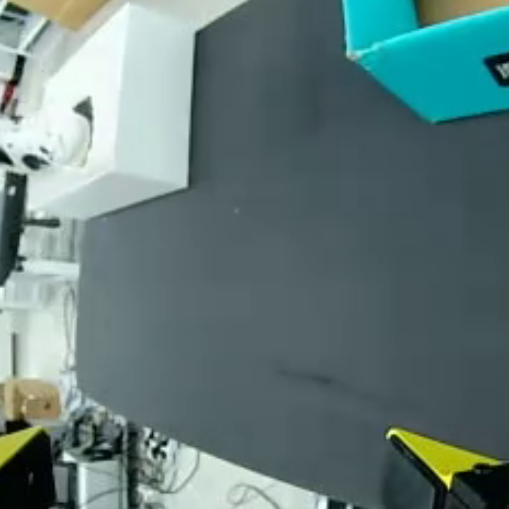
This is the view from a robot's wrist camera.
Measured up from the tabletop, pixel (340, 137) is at 0.0cm.
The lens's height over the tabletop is 43.3cm.
